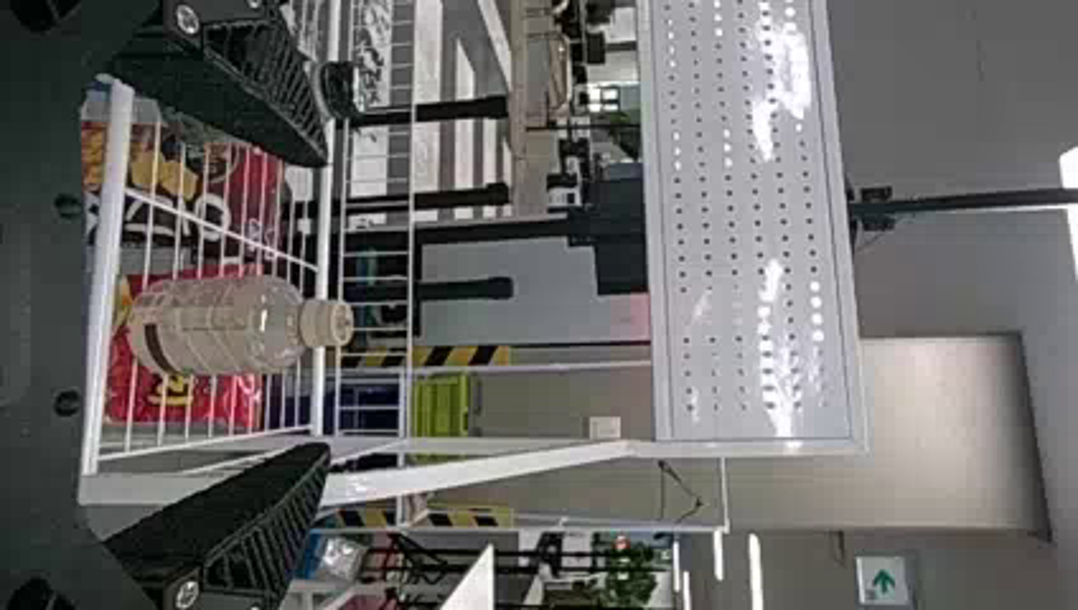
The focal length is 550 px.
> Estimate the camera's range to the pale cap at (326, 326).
Somewhere near 13.5 in.
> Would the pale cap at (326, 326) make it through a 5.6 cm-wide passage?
Yep.
